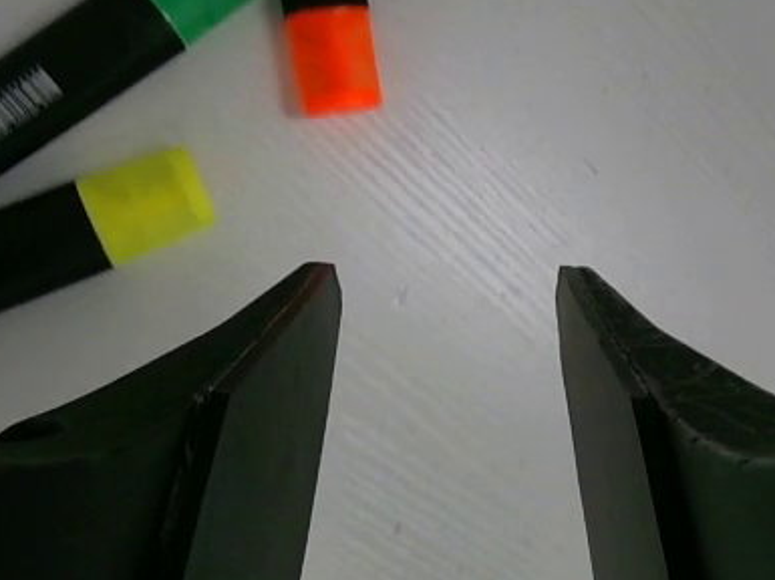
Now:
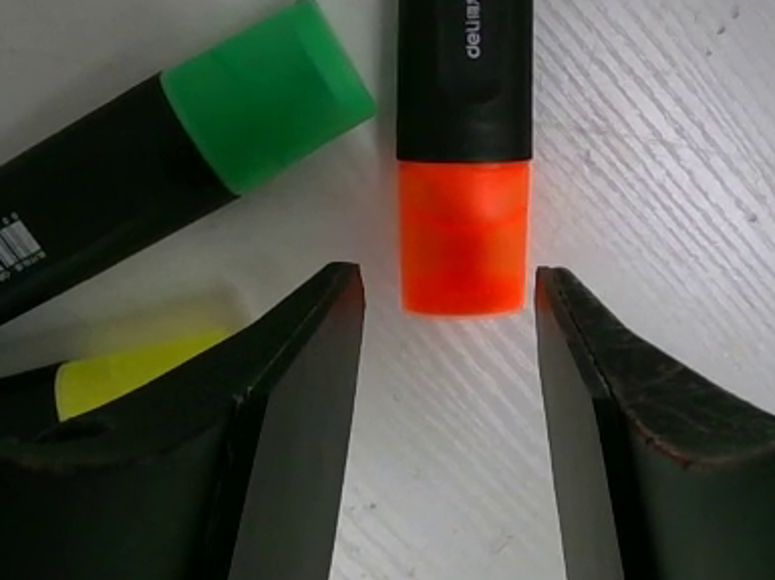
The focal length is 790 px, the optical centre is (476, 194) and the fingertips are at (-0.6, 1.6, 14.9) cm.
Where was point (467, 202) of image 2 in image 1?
[332, 33]
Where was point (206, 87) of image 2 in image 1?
out of view
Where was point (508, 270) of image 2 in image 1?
[365, 77]
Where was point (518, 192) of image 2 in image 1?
[362, 28]
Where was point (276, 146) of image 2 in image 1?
[209, 11]
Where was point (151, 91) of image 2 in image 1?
out of view
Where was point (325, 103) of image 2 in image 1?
out of view
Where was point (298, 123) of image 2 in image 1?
out of view
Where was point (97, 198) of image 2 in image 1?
[95, 51]
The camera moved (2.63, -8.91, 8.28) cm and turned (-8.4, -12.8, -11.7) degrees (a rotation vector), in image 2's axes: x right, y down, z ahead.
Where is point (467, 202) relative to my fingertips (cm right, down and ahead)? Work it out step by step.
In image 1: (332, 33)
Lens distortion: small
Corrected for the turn = (332, 33) rotated by (8.4, 12.8, 11.7) degrees = (556, -98)
Shift in y = -98 − 202 = -300 px
Pixels from centre = -98 − 194 = -292 px
Depth = (focal length × move down − pixels from centre × move ahead) ÷ shift = (790 × (-8.91) − (-292) × 8.28) ÷ (-300) = (-7038.9 − (-2417.76)) ÷ (-300) = -4621.14 ÷ (-300) = 15.4 cm
Right of the camera = (x − centre x) × depth ÷ focal length = (467 − 476) × 15.4 ÷ 790 = -0.2 cm
Down from the camera = (y − centre y) × depth ÷ focal length = (202 − 194) × 15.4 ÷ 790 = 0.2 cm
Offset = (right, down, depth) − fingertips = (-0.2, 0.2, 15.4) − (-0.6, 1.6, 14.9) = (0.4, -1.4, 0.5) cm
Is that point where the fingertips would close? maybe
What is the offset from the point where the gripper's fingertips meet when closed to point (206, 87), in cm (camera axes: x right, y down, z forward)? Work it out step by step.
In image 1: out of view, so can't triangulate
Estimated depth ≈ 14.3 cm
Right of the camera = (x − centre x) × depth ÷ focal length = (206 − 476) × 14.3 ÷ 790 = -4.9 cm
Down from the camera = (y − centre y) × depth ÷ focal length = (87 − 194) × 14.3 ÷ 790 = -1.9 cm
Offset = (right, down, depth) − fingertips = (-4.9, -1.9, 14.3) − (-0.6, 1.6, 14.9) = (-4.3, -3.5, -0.6) cm
Is that point where the fingertips would close? no
